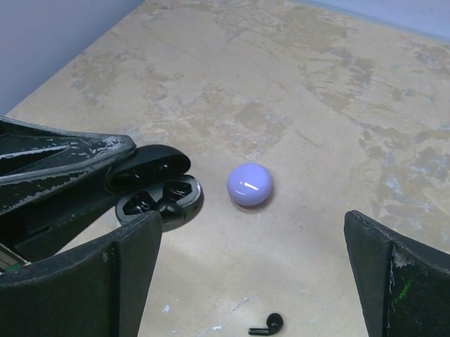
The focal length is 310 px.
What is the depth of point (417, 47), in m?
0.418
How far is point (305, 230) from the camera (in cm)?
31.7
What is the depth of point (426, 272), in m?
0.079
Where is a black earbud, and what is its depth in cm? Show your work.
Pixel: (275, 321)
Endpoints: (256, 335), (282, 317)
Size in pixels = √((282 - 256)² + (335 - 317)²) = 32 px
Physical size ≈ 2.8 cm
Distance from the camera = focal length × physical size / size in pixels = 310 × 2.8 / 32 = 27.1 cm
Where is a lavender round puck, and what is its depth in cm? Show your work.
Pixel: (248, 184)
Endpoints: (226, 184), (272, 184)
Size in pixels = 272 - 226 = 46 px
Physical size ≈ 4.9 cm
Distance from the camera = focal length × physical size / size in pixels = 310 × 4.9 / 46 = 33.0 cm
